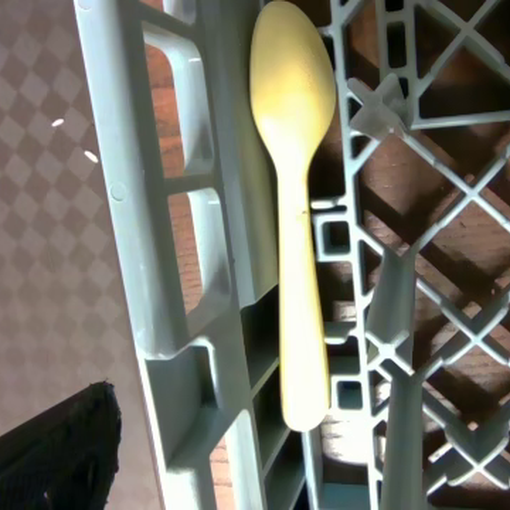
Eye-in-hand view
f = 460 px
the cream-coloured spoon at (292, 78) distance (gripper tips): 10.6cm.
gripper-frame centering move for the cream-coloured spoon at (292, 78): Left 0.8cm, up 6.1cm.
